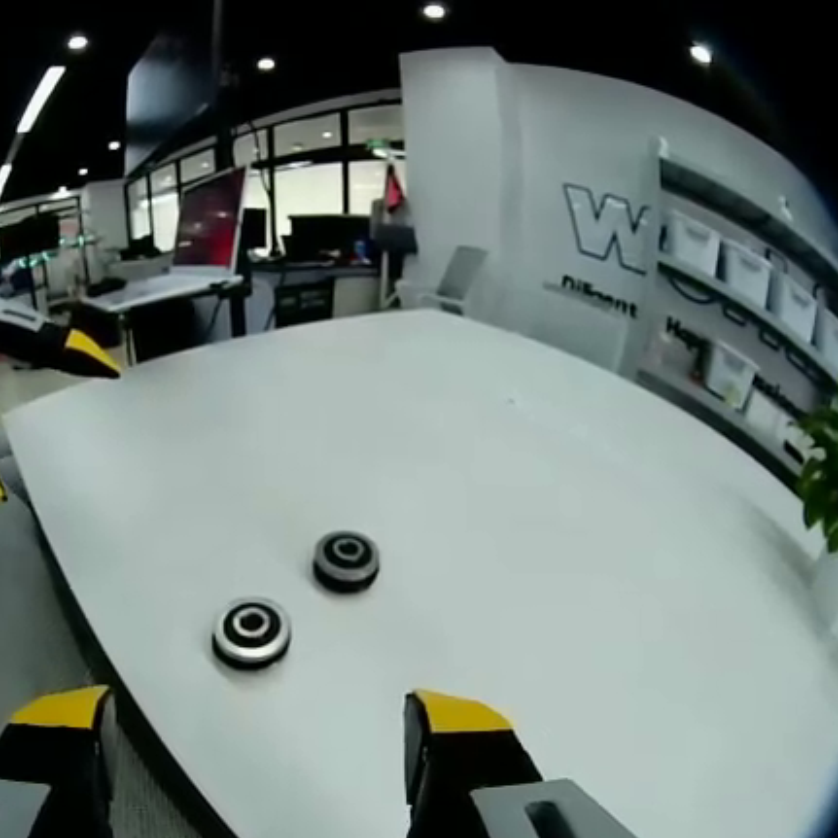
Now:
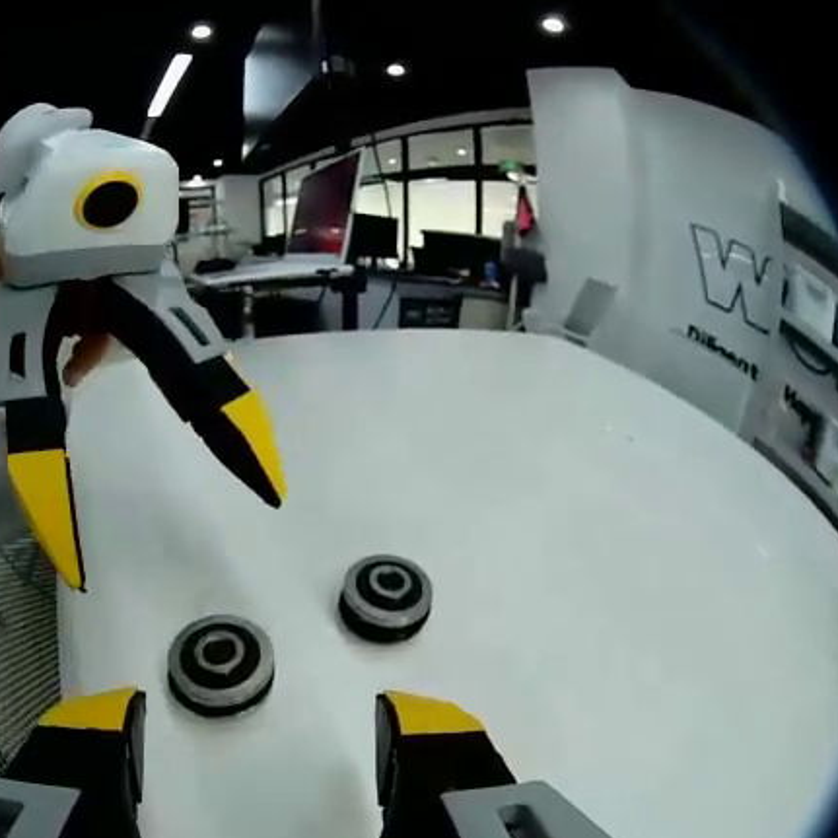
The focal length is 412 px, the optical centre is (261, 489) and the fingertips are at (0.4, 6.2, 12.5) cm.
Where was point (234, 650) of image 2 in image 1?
[261, 620]
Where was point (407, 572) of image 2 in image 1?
[359, 541]
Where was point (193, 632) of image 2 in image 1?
[230, 608]
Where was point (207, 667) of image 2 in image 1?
[246, 634]
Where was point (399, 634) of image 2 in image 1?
[360, 585]
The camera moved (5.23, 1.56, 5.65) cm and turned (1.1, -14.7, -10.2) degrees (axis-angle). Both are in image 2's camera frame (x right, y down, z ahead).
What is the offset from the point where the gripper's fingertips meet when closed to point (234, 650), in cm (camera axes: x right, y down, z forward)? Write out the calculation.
Match in image 1: (261, 620)
Lens distortion: small
Corrected for the turn = (261, 620) rotated by (-1.1, 14.7, 10.2) degrees = (344, 640)
Disparity in x = 344 − 234 = 110 px
Pixels from centre = 344 − 261 = 83 px
Depth = (focal length × move right − pixels from centre × move ahead) / disparity = (412 × 5.23 − 83 × 5.65) / 110 = (2154.76 − 468.95) / 110 = 1685.81 / 110 = 15.3 cm
Right of the camera ≈ -1.1 cm
Down from the camera ≈ 6.3 cm
From the fingertips = (right, down, depth) − fingertips = (-1.1, 6.3, 15.3) − (0.4, 6.2, 12.5) = (-1.5, 0.1, 2.8) cm
If I closed now, would that point be between the fingertips? no
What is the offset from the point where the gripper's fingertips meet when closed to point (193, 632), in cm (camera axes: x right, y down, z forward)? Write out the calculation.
Match in image 1: (230, 608)
Lens distortion: small
Corrected for the turn = (230, 608) rotated by (-1.1, 14.7, 10.2) degrees = (314, 620)
Disparity in x = 314 − 193 = 121 px
Pixels from centre = 314 − 261 = 53 px
Depth = (focal length × move right − pixels from centre × move ahead) / disparity = (412 × 5.23 − 53 × 5.65) / 121 = (2154.76 − 299.45) / 121 = 1855.31 / 121 = 15.3 cm
Right of the camera ≈ -2.7 cm
Down from the camera ≈ 5.6 cm
From the fingertips = (right, down, depth) − fingertips = (-2.7, 5.6, 15.3) − (0.4, 6.2, 12.5) = (-3.1, -0.6, 2.8) cm
If I closed now, would that point be between the fingertips? no
